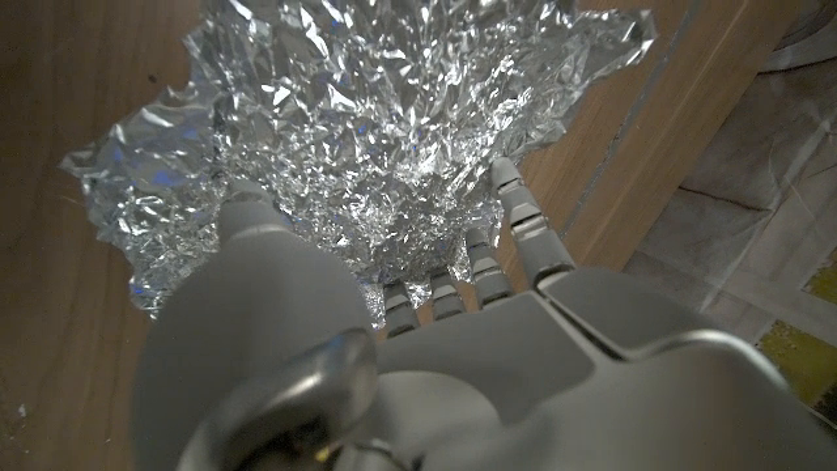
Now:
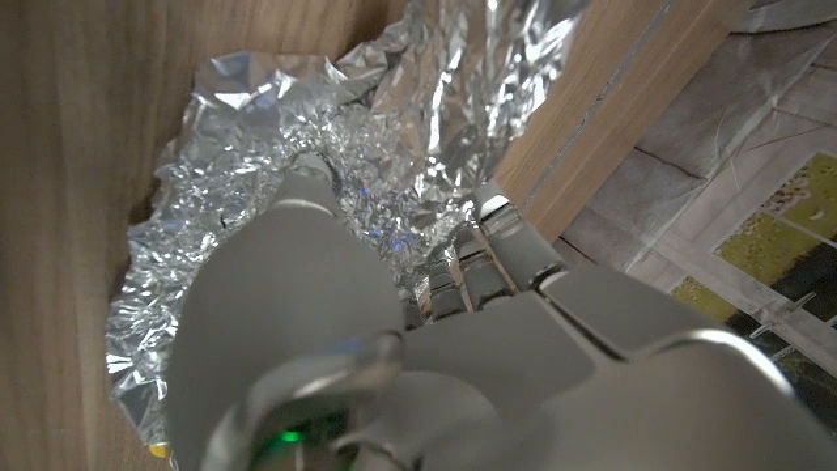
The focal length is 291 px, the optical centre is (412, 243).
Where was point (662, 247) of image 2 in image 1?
[735, 288]
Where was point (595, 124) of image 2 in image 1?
[620, 163]
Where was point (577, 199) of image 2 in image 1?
[623, 241]
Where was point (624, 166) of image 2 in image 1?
[672, 207]
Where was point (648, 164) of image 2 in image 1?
[697, 202]
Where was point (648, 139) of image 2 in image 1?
[692, 178]
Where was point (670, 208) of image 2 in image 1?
[734, 245]
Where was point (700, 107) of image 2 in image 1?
[743, 142]
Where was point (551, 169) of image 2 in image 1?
[581, 206]
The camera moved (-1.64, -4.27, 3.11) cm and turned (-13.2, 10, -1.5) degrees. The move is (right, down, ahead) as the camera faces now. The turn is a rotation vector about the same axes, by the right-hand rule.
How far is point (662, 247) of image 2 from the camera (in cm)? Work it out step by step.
Same point in image 1: (735, 288)
Lens distortion: small
Without the rotation = (735, 288) rotated by (13.2, -10, 1.5) degrees = (637, 225)
Disparity in x = 637 - 662 = -25 px
Pixels from centre = 637 - 412 = 225 px
Depth = (focal length * move right - pixels from centre * move ahead) / disparity = (291 * (-1.64) - 225 * 3.11) / (-25) = (-477.24 - 699.75) / (-25) = -1176.99 / (-25) = 47.1 cm
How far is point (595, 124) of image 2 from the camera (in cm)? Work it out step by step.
Same point in image 1: (620, 163)
Lens distortion: small, but non-square pixels can throw off triangulation
Depth: about 33.9 cm
